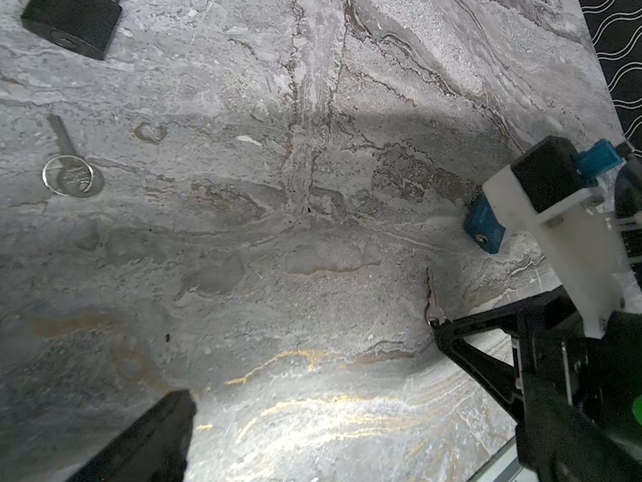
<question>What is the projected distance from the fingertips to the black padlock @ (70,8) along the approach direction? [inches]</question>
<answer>5.1 inches</answer>
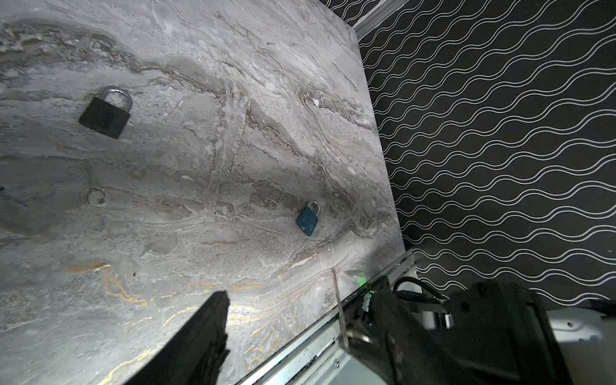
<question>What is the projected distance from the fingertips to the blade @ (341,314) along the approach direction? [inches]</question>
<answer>7.5 inches</answer>
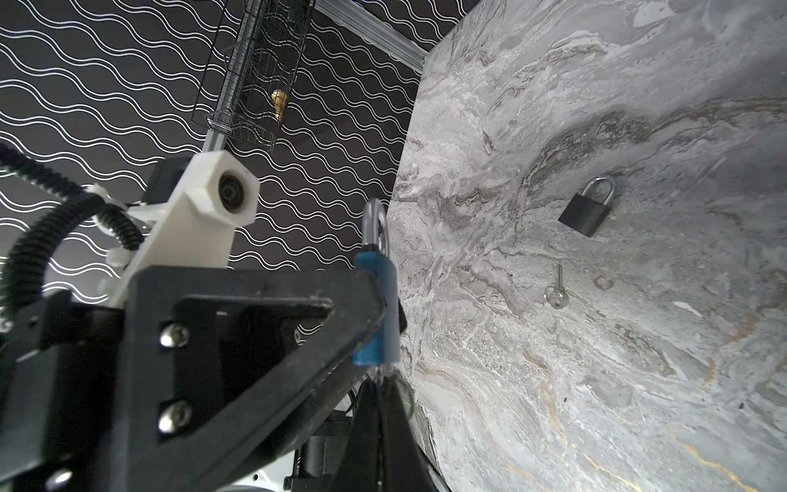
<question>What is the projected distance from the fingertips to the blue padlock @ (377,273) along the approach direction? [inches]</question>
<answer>0.7 inches</answer>
